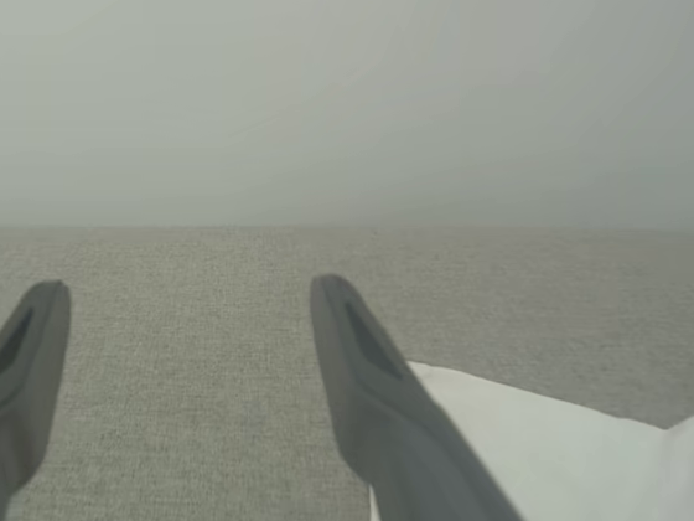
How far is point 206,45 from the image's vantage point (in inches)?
19.20

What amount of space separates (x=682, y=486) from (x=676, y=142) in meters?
0.434

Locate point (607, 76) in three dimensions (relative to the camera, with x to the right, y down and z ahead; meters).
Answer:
(0.210, -0.152, 0.545)

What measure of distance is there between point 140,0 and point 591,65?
1.218 feet

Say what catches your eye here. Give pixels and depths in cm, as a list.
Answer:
- pale wall (222, 10): 47.6 cm

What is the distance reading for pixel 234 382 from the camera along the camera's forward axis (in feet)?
0.814

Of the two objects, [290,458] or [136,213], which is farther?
[136,213]

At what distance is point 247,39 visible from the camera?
1.608 ft

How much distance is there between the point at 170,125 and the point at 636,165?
414mm

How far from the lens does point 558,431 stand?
242mm

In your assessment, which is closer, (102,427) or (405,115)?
(102,427)

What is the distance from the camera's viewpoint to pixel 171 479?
203mm

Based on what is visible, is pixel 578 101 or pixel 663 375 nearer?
pixel 663 375

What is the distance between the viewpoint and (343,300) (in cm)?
9.7

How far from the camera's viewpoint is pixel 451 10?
1.643 ft

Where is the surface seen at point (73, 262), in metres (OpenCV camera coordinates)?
(-0.157, 0.001, 0.327)

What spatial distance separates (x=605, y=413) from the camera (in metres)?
0.256

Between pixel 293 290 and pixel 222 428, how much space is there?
103 mm
